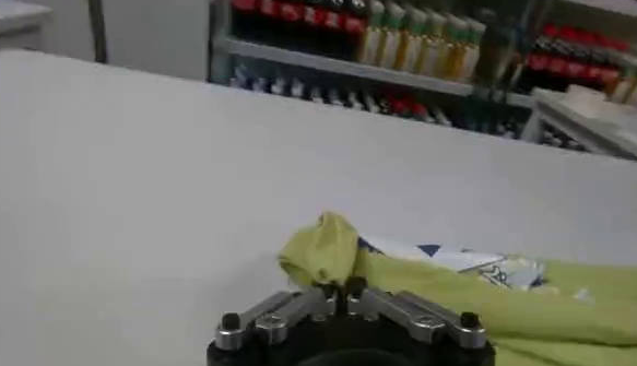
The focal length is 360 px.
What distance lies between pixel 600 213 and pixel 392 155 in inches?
10.45

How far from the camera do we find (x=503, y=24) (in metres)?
1.203

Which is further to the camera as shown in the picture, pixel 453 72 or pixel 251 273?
pixel 453 72

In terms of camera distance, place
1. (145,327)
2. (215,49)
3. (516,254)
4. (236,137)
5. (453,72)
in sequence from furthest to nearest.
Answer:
(453,72) > (215,49) > (236,137) > (516,254) > (145,327)

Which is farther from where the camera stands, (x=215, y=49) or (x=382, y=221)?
(x=215, y=49)

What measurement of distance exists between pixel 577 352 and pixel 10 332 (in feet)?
1.110

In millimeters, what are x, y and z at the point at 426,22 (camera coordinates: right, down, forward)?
(365, -542, 1231)

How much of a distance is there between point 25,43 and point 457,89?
1248 millimetres

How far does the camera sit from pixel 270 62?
1485 mm

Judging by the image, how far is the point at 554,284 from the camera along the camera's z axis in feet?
0.968

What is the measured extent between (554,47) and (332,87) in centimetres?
81.3

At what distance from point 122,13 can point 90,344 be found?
6.143 feet

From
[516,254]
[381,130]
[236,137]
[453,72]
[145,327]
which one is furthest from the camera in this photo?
[453,72]

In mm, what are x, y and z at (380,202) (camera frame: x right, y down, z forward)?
(63, 20, 365)

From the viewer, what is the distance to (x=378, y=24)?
4.015 ft

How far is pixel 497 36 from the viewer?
48.24 inches

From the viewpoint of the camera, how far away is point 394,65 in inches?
50.67

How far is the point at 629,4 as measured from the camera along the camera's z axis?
1240 mm

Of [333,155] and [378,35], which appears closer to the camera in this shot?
[333,155]

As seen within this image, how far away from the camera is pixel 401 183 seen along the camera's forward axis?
412mm

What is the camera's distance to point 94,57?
1.740 m

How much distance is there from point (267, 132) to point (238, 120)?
0.047m

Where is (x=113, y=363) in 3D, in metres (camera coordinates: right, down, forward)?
(-0.104, 0.091, 0.178)
